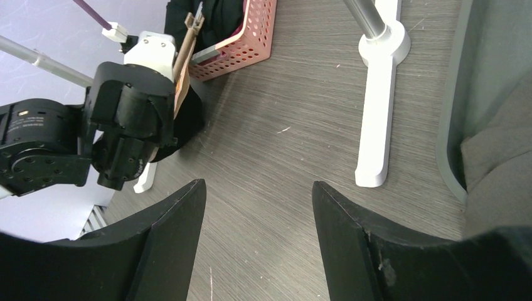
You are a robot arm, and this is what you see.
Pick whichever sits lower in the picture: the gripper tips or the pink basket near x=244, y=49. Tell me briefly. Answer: The gripper tips are lower in the picture.
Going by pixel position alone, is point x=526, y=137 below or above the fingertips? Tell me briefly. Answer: Point x=526, y=137 appears above the fingertips in the photo.
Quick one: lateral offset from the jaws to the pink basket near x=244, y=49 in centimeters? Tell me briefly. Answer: I'd say 2.7 centimeters to the left.
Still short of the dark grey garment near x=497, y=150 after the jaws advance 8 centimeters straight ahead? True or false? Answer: false
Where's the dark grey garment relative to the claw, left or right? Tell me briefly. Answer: Right.
